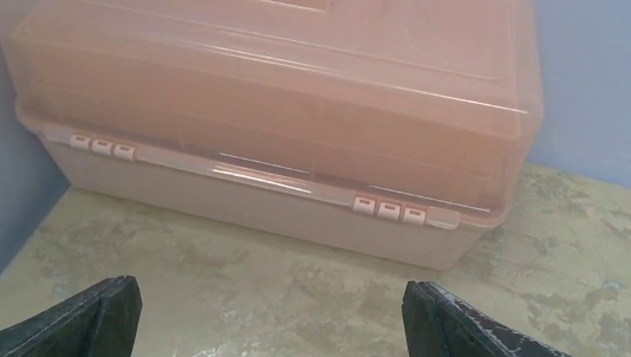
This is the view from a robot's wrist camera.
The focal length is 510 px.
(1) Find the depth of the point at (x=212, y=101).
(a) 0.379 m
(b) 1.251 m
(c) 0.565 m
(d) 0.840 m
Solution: a
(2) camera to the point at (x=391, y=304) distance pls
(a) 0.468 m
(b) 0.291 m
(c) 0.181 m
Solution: a
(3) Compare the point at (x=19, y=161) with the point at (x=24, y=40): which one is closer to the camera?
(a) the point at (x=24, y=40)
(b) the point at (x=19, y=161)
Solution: a
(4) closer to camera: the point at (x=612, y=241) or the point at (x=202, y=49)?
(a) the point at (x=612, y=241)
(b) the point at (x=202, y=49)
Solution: b
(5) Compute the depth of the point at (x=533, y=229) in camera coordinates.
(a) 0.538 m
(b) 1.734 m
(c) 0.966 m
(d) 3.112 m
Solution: a
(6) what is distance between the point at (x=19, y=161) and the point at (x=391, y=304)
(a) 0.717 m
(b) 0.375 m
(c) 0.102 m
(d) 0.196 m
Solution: b
